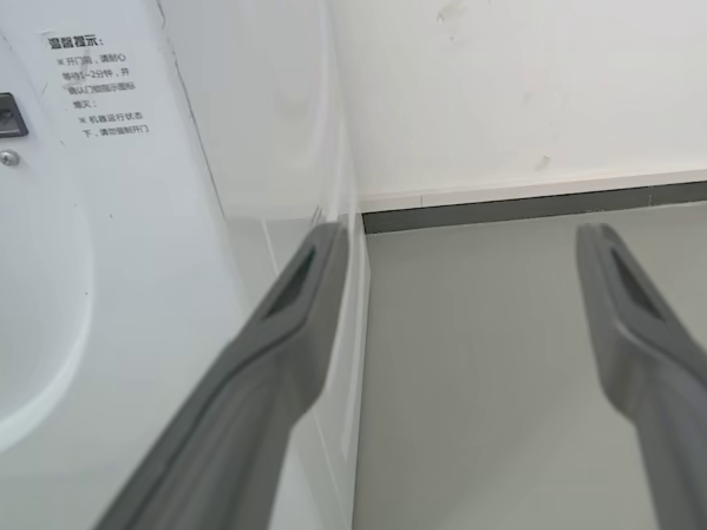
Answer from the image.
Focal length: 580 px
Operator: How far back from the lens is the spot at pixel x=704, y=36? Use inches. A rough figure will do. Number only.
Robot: 30
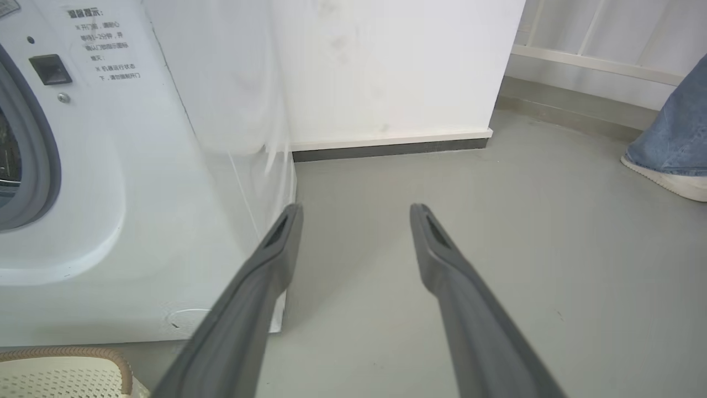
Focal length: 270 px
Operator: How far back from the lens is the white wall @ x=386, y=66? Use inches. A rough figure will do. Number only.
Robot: 31
